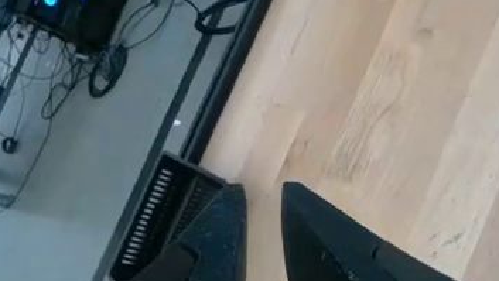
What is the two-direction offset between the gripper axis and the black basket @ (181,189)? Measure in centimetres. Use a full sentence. Move the gripper 5.1 cm to the left and 20.1 cm down.
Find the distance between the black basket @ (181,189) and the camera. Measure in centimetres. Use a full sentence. Relative to the camera, the black basket sits at a depth of 52.7 cm.
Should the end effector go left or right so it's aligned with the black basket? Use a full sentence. The side of the gripper that the black basket is on is the left.
